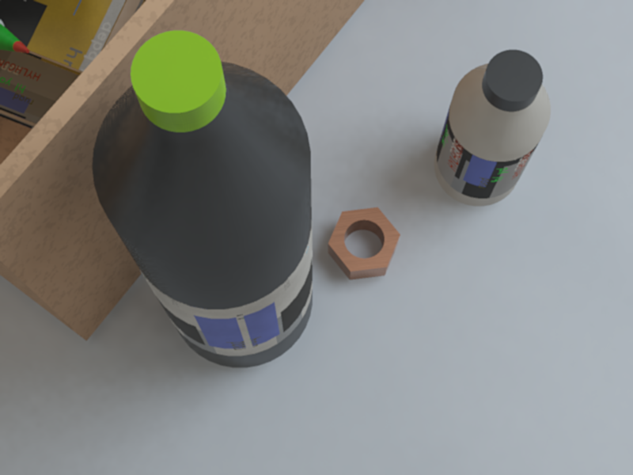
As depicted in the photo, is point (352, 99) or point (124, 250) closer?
point (124, 250)

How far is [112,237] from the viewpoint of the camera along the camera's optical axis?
21.89 inches

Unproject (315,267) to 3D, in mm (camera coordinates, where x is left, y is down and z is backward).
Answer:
(1, 19, -641)

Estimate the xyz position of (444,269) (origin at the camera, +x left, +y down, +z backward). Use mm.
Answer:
(-80, 20, -641)

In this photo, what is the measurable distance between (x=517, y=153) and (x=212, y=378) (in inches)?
8.84

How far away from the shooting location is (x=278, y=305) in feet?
1.667

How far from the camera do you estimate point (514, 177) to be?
0.617 metres

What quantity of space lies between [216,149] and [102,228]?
0.623 feet

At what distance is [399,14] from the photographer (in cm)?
69.3

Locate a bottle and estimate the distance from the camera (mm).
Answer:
[212, 198], 377 mm

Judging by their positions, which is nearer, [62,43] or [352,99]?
[62,43]

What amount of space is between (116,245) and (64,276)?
0.150 feet

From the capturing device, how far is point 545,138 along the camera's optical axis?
2.188ft

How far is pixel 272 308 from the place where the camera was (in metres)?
0.504

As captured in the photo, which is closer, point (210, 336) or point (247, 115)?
point (247, 115)

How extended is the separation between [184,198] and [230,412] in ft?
0.875

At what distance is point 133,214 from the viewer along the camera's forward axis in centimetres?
39.2

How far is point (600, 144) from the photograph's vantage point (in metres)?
0.666
